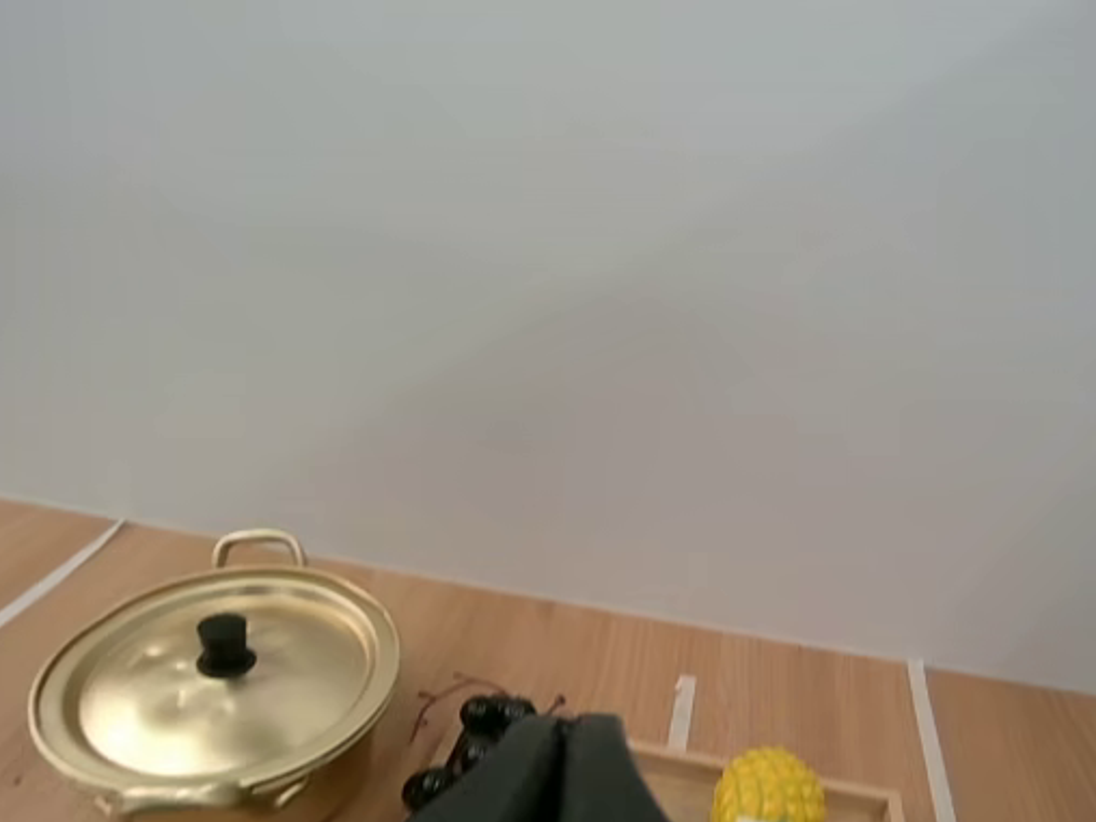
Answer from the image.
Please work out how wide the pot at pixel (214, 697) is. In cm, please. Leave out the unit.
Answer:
16.7
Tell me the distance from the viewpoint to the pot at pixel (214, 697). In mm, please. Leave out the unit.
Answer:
402
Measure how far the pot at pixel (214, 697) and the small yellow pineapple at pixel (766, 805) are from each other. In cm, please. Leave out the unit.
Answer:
27.2
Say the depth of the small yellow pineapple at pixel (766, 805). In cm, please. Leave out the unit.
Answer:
40.1
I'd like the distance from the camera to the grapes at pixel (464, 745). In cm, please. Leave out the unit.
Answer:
44.7
